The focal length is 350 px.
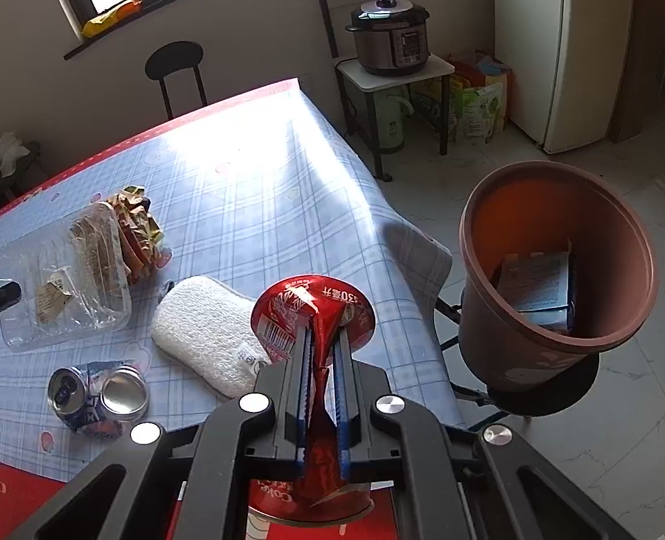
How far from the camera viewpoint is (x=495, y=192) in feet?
1.319

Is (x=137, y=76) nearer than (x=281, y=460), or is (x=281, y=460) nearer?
(x=281, y=460)

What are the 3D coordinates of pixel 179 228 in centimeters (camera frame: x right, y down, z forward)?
(-19.0, -5.0, 40.9)

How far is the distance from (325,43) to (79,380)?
1484 mm

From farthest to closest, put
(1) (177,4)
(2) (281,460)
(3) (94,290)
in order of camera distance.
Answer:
(1) (177,4), (3) (94,290), (2) (281,460)

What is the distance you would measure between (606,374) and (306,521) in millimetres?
1152

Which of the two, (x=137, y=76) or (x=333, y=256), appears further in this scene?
(x=137, y=76)

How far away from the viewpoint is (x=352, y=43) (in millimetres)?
1301

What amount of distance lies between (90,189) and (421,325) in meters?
0.622

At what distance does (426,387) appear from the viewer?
0.739 feet

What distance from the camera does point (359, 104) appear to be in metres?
1.331

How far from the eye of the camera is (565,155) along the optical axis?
51.91 inches

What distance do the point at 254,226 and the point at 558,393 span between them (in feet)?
1.762

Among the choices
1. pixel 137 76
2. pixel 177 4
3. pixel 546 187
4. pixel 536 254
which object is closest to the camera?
pixel 546 187

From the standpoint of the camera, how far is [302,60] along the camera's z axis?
1.310m

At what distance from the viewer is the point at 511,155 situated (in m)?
1.381

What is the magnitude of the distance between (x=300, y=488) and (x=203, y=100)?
1.290 m

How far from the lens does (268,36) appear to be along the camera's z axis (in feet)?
3.875

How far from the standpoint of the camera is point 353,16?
998 mm

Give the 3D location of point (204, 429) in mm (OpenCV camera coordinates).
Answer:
(-26, 34, 65)

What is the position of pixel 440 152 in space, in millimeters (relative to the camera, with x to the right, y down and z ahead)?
(486, -514, 1453)

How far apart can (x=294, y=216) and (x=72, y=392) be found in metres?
0.305

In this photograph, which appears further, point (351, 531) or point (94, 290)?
point (94, 290)
